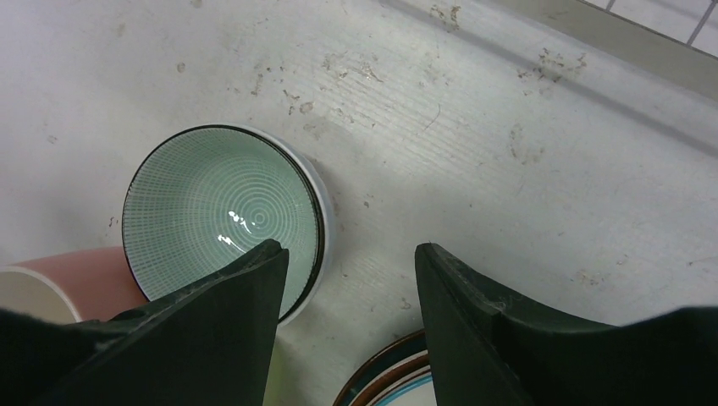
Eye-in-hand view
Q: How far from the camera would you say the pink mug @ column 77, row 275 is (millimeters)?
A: About 195 mm
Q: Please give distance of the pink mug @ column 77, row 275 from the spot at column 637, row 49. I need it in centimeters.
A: About 33.4 cm
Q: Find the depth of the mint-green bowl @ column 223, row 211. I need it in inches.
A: About 9.6 in
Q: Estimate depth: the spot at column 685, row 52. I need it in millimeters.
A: About 201 mm
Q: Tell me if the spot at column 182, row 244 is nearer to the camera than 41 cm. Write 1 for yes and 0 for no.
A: 1
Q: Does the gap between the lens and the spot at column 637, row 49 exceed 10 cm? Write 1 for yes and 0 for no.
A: 1
